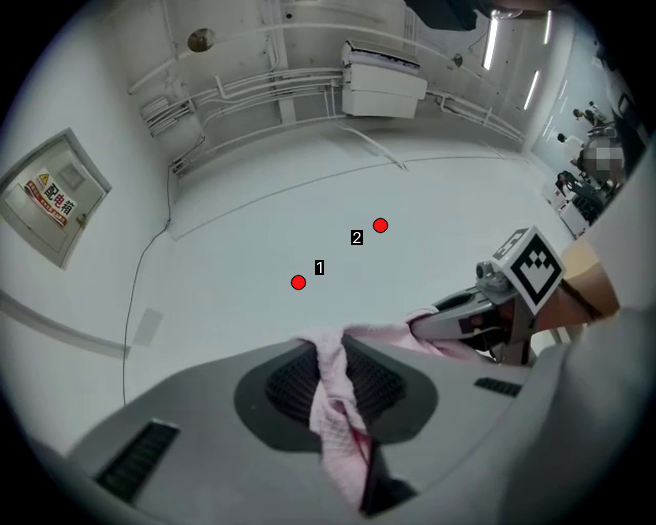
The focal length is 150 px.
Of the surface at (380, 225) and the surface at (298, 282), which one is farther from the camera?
The surface at (380, 225)
